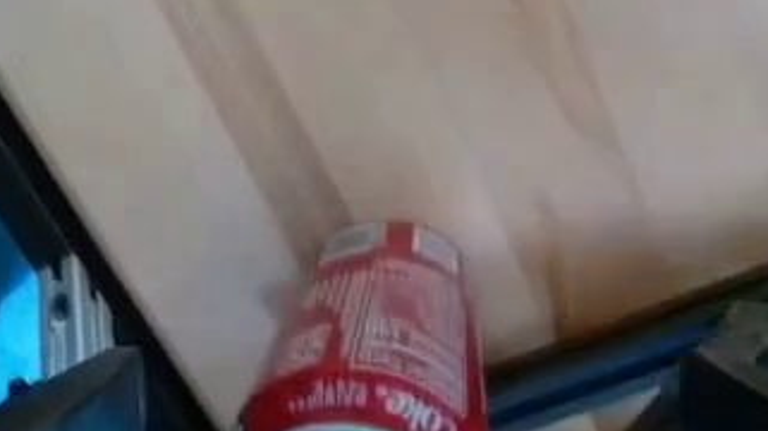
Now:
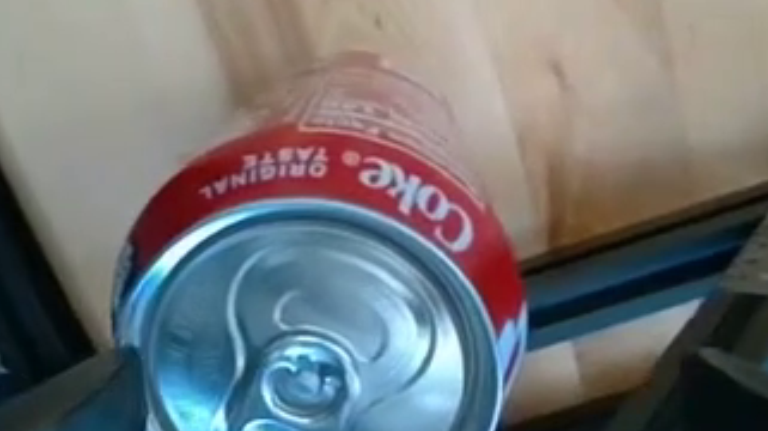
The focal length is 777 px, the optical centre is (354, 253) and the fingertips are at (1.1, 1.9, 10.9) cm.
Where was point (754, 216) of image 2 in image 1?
[717, 312]
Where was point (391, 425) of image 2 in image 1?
out of view
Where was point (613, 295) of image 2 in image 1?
[607, 378]
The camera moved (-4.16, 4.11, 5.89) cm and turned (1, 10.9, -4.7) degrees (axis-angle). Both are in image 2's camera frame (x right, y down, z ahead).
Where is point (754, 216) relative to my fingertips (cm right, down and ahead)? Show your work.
Match in image 1: (717, 312)
Lens distortion: small
Corrected for the turn = (717, 312) rotated by (-1, -10.9, 4.7) degrees = (544, 343)
Parallax in x = 544 - 754 = -210 px
Pixels from centre = 544 - 354 = 190 px
Depth = (focal length * move right - pixels from centre * move ahead) / parallax = (777 * (-4.16) - 190 * 5.89) / (-210) = (-3232.32 - 1119.1) / (-210) = -4351.42 / (-210) = 20.7 cm
Right of the camera = (x - centre x) * depth / focal length = (754 - 354) * 20.7 / 777 = 10.7 cm
Down from the camera = (y - centre y) * depth / focal length = (216 - 253) * 20.7 / 777 = -1.0 cm
From the fingertips = (right, down, depth) - fingertips = (10.7, -1.0, 20.7) - (1.1, 1.9, 10.9) = (9.6, -2.9, 9.8) cm
Between the fingers? no
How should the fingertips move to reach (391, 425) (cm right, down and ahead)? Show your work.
Match in image 1: out of view, so can't triangulate
Depth: about 12.6 cm
Right of the camera = (x - centre x) * depth / focal length = (391 - 354) * 12.6 / 777 = 0.6 cm
Down from the camera = (y - centre y) * depth / focal length = (425 - 253) * 12.6 / 777 = 2.8 cm
From the fingertips = (right, down, depth) - fingertips = (0.6, 2.8, 12.6) - (1.1, 1.9, 10.9) = (-0.5, 0.9, 1.7) cm
Between the fingers? maybe
